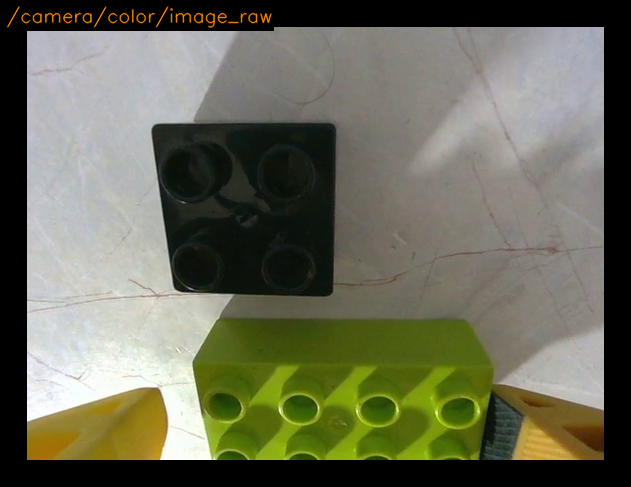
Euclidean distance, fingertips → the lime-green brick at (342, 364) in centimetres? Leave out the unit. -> 1.9
